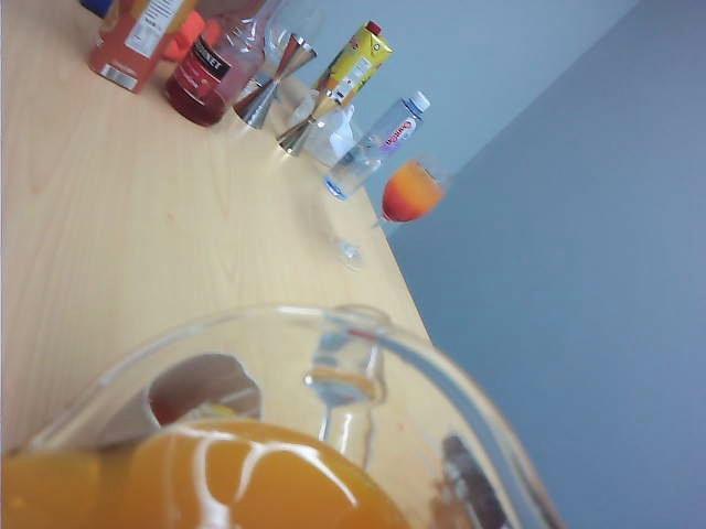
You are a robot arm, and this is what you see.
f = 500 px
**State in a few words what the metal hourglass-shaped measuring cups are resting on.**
On the light wooden table

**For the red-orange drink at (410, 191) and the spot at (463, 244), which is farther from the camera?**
The spot at (463, 244).

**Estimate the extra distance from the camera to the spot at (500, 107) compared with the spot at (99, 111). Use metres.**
About 1.77 meters.

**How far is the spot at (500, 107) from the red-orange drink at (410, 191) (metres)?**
About 1.84 meters.

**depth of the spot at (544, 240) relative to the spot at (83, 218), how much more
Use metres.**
About 1.54 meters.

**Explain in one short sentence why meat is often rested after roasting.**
Resting lets the juices settle back through the meat so fewer run out when it is cut.

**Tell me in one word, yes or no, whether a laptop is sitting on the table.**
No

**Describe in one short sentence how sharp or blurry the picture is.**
The picture is somewhat soft and grainy, without crisp detail.

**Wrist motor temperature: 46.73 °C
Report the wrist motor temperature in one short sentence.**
The wrist motor temperature is 46.73 °C.

